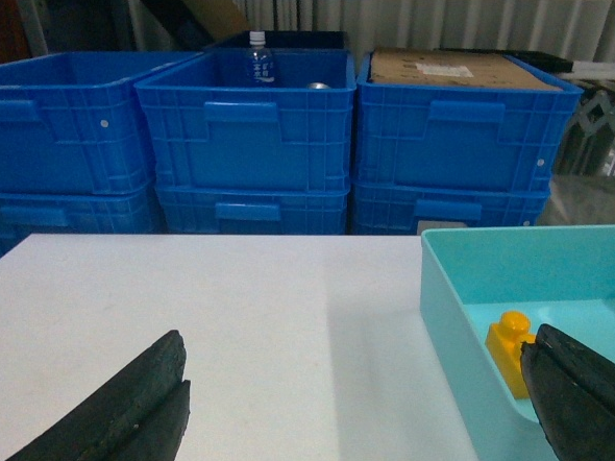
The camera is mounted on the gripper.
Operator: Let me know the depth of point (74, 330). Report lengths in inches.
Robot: ~18.6 in.
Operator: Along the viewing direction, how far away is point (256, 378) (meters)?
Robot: ~0.408 m.
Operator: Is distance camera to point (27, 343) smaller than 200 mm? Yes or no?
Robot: No.
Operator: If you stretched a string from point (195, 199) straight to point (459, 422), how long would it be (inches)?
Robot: ~19.7 in.
